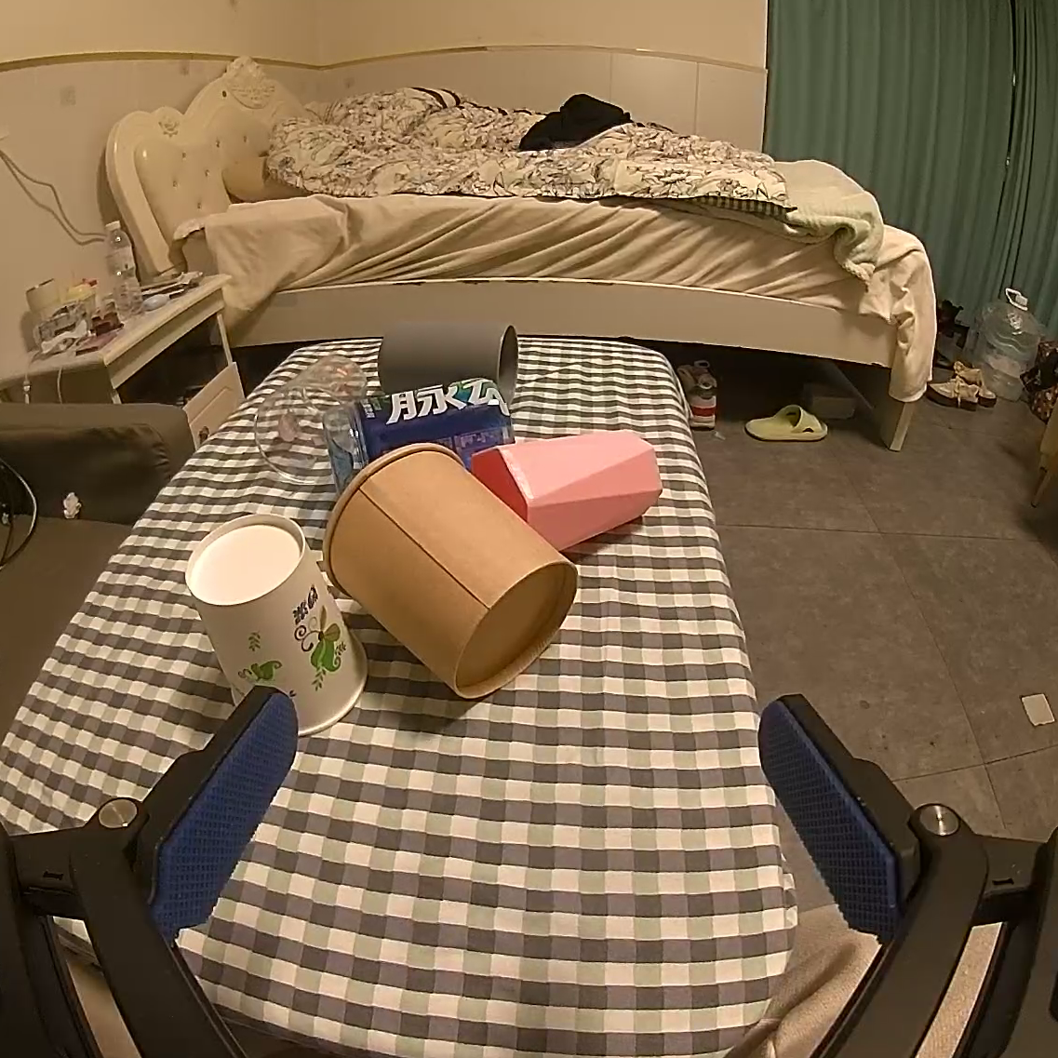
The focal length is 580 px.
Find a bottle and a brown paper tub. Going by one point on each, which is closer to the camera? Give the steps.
Bottle: pixel (119, 247), depth ≈ 81.2 cm
Brown paper tub: pixel (449, 571), depth ≈ 21.8 cm
Comparison: 21.8 < 81.2
Answer: brown paper tub
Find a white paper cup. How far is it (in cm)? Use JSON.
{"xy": [269, 613], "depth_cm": 20.0}
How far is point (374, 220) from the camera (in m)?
1.158
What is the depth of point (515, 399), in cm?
47.3
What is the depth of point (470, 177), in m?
1.187
